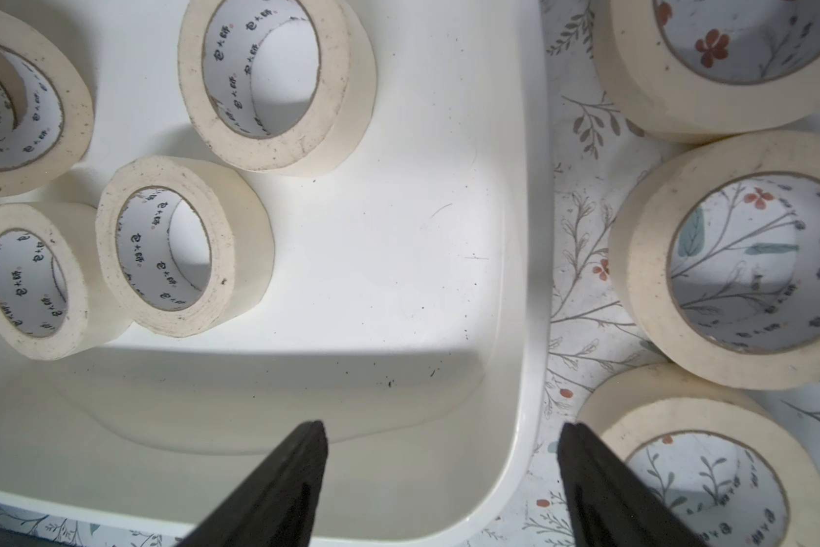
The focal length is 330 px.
**What distance separates the roll near [177, 306] from the camera?**
Roughly 24.1 cm

**Determine whether the roll near [177, 306] is wider than 9.7 cm. (yes/no)**
Yes

